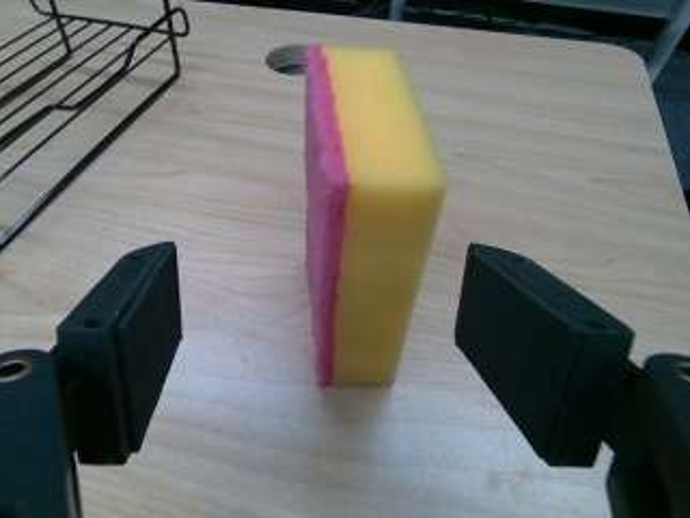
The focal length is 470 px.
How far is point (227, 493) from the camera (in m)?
0.17
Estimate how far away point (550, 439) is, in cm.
7.2
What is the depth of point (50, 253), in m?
0.25
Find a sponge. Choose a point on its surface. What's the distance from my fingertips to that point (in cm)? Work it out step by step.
Where the fingertips would meet: pixel (318, 286), depth: about 11.2 cm
Sponge: pixel (374, 203), depth: about 11.6 cm
Ahead = object depth - fingertip depth = 11.6 - 11.2 = 0.4 cm
Right of the fingertips: about 1.4 cm
Down from the fingertips: about -2.0 cm
Distance = sqrt(ahead^2 + right^2 + down^2) = sqrt(0.4^2 + 1.4^2 + (-2.0)^2) = 2.5 cm
